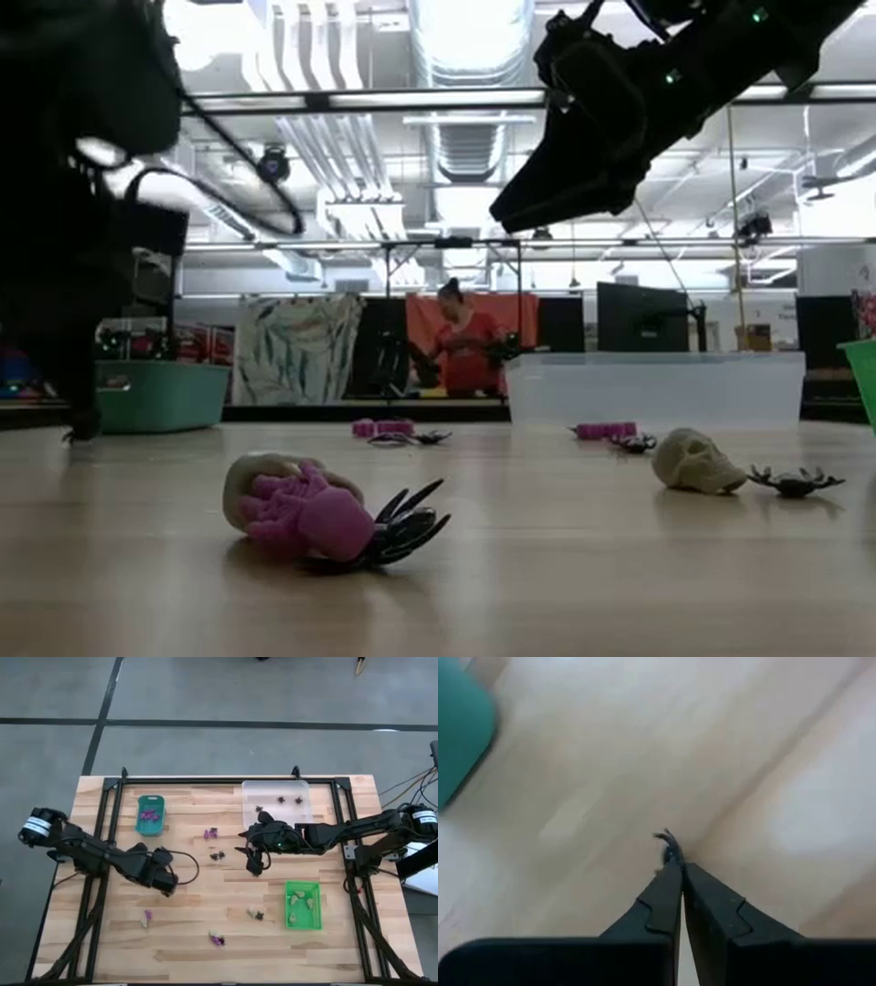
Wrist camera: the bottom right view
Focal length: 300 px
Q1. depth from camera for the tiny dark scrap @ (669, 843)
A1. 0.137 m

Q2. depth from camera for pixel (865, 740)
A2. 0.118 m

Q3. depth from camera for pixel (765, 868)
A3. 0.127 m

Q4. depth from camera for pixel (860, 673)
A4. 0.118 m

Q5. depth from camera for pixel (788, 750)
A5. 0.125 m

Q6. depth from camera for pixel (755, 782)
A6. 0.128 m

